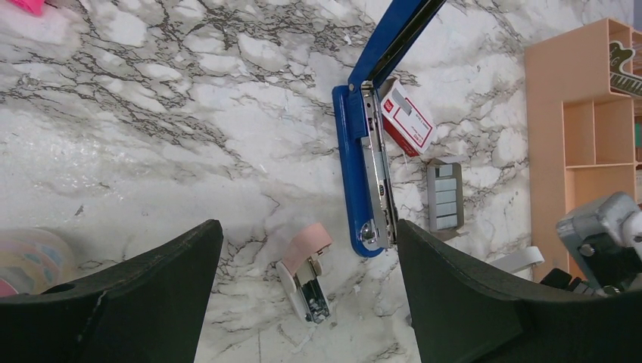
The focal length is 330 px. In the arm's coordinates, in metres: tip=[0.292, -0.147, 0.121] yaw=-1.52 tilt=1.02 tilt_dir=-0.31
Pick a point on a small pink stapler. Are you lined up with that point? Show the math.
Small pink stapler: pixel (301, 249)
Spot straight below the gripper: (240, 217)
Error right in the image ~ 0.021 m
Error up in the image ~ -0.018 m
Image right, in the arm's axes = (cos(yaw), sin(yaw)) = (cos(-1.52), sin(-1.52)) = (0.051, -0.999)
Image up, in the arm's axes = (-sin(yaw), cos(yaw)) = (0.999, 0.051)
Move = error right * image right + error up * image up = 0.021 * (0.051, -0.999) + (-0.018) * (0.999, 0.051) = (-0.017, -0.022) m
Goal = tip + move = (0.292, -0.147) + (-0.017, -0.022) = (0.275, -0.169) m
Length of the move = sqrt((-0.017)**2 + (-0.022)**2) = 0.028 m
Lined up (within 0.02 m)? 0.028 >= 0.02, so no
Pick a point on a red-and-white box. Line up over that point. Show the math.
Red-and-white box: pixel (409, 128)
Spot straight below the gripper: (240, 217)
Error right in the image ~ 0.151 m
Error up in the image ~ 0.079 m
Image right, in the arm's axes = (cos(yaw), sin(yaw)) = (cos(-1.52), sin(-1.52)) = (0.051, -0.999)
Image up, in the arm's axes = (-sin(yaw), cos(yaw)) = (0.999, 0.051)
Move = error right * image right + error up * image up = 0.151 * (0.051, -0.999) + 0.079 * (0.999, 0.051) = (0.087, -0.147) m
Goal = tip + move = (0.292, -0.147) + (0.087, -0.147) = (0.379, -0.294) m
Length of the move = sqrt(0.087**2 + (-0.147)**2) = 0.171 m
Already lined up (within 0.02 m)? 0.171 >= 0.02, so no
